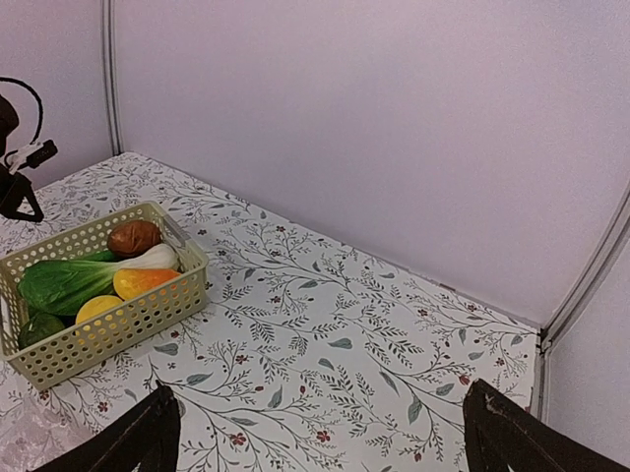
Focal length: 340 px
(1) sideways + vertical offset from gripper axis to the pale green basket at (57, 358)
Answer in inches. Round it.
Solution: It's 12 inches left and 6 inches down.
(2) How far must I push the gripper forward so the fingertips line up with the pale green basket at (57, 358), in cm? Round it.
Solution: Estimated 14 centimetres.
